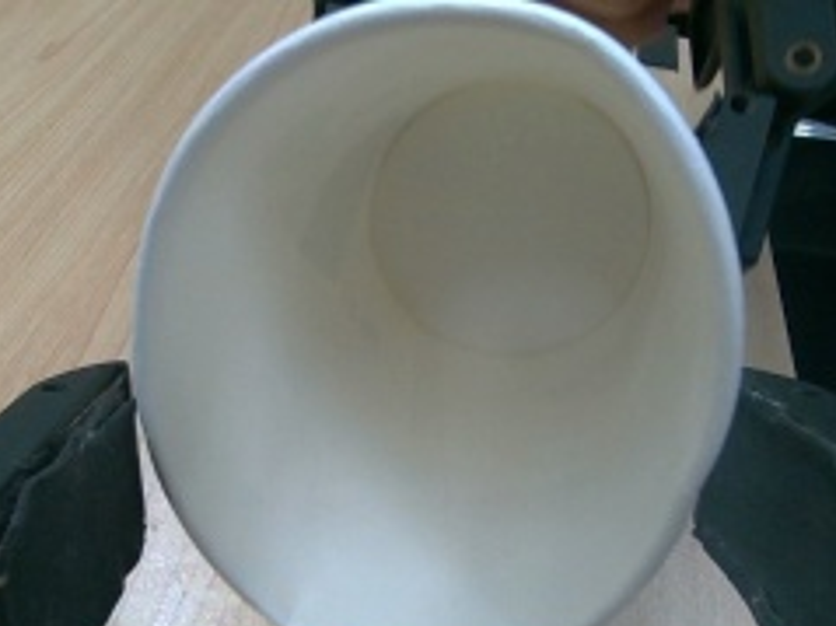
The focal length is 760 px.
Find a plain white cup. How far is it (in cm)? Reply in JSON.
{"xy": [438, 340], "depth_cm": 13.6}
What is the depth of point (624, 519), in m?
0.087
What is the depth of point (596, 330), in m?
0.127
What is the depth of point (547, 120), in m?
0.115
